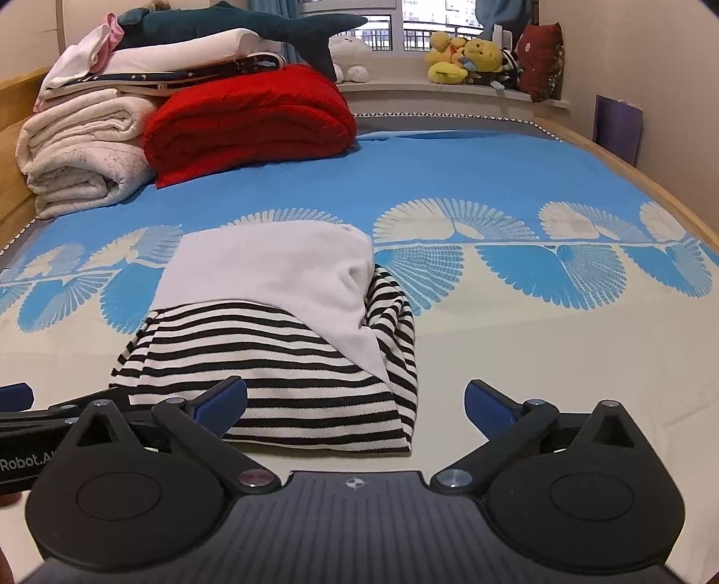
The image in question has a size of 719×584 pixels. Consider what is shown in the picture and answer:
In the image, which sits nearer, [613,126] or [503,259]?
[503,259]

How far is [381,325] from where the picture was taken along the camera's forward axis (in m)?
0.30

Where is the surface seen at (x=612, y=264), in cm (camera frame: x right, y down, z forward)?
(41.6, -6.0, 43.1)

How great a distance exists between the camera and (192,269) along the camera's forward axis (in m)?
0.33

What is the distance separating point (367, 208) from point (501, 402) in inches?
20.99

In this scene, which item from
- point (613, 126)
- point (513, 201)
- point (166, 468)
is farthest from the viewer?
point (613, 126)

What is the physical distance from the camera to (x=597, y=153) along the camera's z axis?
80.2cm

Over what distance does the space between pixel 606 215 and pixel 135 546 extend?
79.9 centimetres

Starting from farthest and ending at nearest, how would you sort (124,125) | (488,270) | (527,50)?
(527,50), (124,125), (488,270)

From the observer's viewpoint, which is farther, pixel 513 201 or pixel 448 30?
pixel 448 30

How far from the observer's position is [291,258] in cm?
33.8

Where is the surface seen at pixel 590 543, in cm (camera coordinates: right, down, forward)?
(3.7, 3.9, 3.3)

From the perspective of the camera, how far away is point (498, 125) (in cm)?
105.5

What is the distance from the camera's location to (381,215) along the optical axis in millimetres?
564

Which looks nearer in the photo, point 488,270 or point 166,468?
point 166,468

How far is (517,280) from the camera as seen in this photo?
0.42 metres

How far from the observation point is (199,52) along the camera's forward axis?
64.9 cm

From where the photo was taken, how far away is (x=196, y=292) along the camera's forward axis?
305 millimetres

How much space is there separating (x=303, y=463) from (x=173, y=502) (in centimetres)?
22.1

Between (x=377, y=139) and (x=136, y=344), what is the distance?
0.88 meters

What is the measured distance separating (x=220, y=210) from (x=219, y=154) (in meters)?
0.27

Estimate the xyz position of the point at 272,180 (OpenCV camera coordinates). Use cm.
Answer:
(-20.0, -28.5, 73.4)

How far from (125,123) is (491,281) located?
101.5 cm
